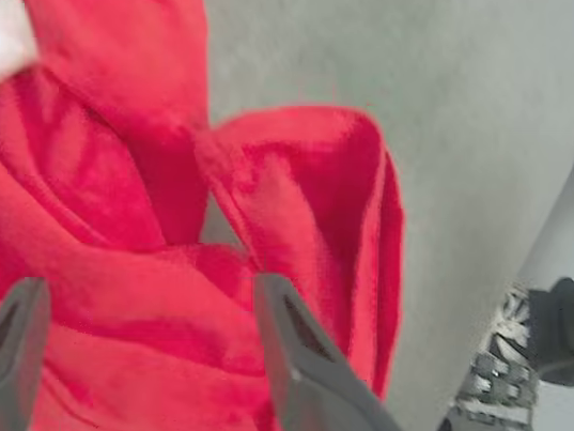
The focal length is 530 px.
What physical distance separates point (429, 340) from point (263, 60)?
0.549ft

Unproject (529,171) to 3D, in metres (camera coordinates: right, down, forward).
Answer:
(0.147, -0.028, 0.365)

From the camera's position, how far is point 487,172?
0.34 m

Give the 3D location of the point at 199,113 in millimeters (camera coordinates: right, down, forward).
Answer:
(-34, -40, 203)

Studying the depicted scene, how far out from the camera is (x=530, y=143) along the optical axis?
14.65 inches

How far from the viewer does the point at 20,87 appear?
173 millimetres

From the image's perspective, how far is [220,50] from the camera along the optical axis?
0.24 metres

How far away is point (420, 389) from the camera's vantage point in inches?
11.39

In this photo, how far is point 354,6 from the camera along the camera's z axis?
0.30 metres

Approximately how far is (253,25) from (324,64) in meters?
0.04

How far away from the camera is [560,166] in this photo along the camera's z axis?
1.263ft

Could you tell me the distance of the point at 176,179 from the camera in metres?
0.20

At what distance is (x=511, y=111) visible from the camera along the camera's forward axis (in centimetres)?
36.7

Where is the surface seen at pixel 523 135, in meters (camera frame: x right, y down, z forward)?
(0.145, -0.051, 0.369)

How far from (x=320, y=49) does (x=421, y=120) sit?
75mm
